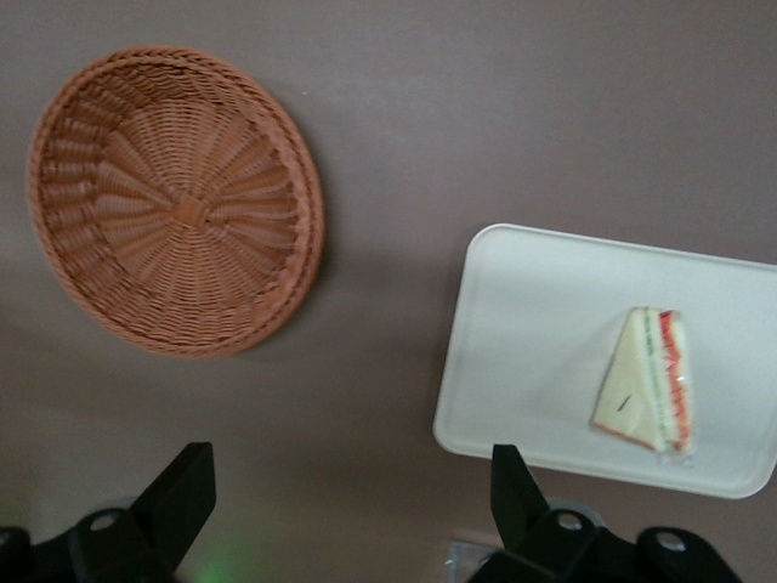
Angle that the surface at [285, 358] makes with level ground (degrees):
0 deg
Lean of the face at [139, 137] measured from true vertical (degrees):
87 deg
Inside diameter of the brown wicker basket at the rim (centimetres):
27.4 centimetres
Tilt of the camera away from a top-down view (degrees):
15 deg
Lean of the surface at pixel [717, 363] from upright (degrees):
90 deg
